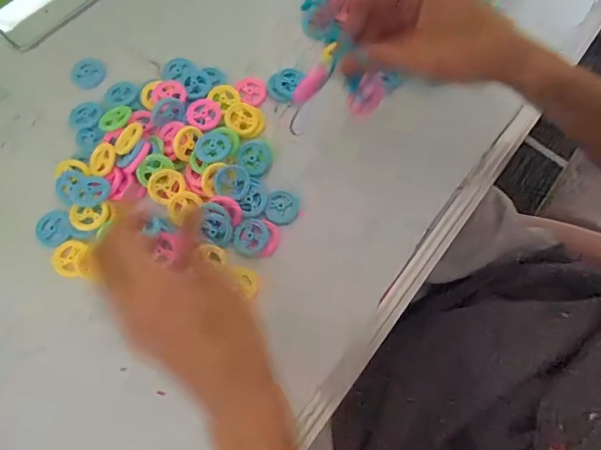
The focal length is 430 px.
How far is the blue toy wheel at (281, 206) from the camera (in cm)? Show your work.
Opposite edges: (281, 190), (281, 226)
True size: about 3.1 cm
Size in the image = 226 - 190 = 36 px
Depth = focal length * true size / size in the image = 430 * 3.1 / 36 = 37.0 cm
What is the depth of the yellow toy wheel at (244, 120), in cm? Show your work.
Opposite edges: (223, 120), (264, 120)
True size: about 3.6 cm
Size in the image = 264 - 223 = 41 px
Depth = focal length * true size / size in the image = 430 * 3.6 / 41 = 37.8 cm
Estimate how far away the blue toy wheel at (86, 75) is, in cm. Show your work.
Opposite edges: (70, 74), (106, 74)
True size: about 3.4 cm
Size in the image = 106 - 70 = 36 px
Depth = focal length * true size / size in the image = 430 * 3.4 / 36 = 40.6 cm
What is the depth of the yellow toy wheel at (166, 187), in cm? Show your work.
Opposite edges: (146, 186), (186, 186)
True size: about 3.2 cm
Size in the image = 186 - 146 = 40 px
Depth = focal length * true size / size in the image = 430 * 3.2 / 40 = 34.4 cm
